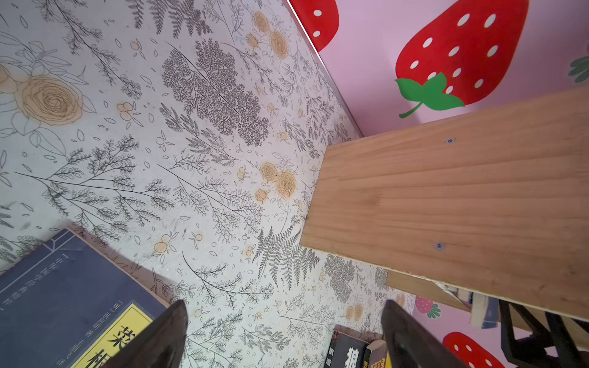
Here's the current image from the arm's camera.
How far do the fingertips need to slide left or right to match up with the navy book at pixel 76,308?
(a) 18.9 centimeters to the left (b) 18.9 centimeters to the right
a

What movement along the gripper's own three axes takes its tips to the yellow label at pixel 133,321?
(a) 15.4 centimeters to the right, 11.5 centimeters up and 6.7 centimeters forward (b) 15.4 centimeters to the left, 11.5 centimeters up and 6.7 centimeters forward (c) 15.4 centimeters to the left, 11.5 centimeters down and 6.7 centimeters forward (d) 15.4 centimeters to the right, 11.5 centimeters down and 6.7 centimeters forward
c

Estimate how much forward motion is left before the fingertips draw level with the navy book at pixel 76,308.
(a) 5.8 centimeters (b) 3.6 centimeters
a

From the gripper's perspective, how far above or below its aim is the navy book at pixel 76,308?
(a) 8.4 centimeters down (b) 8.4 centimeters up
a

